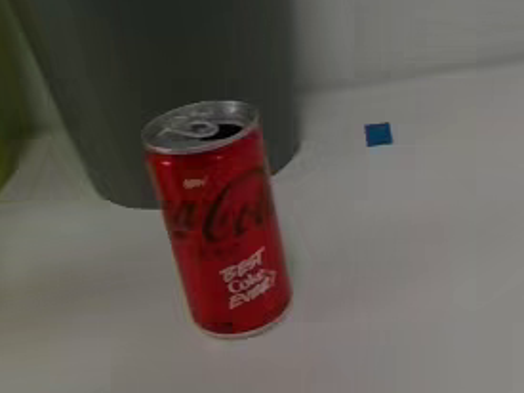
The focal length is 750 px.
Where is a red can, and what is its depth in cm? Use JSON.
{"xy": [210, 182], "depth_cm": 32.4}
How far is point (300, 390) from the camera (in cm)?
33.0
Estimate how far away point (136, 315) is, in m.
0.396
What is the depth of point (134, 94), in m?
0.453
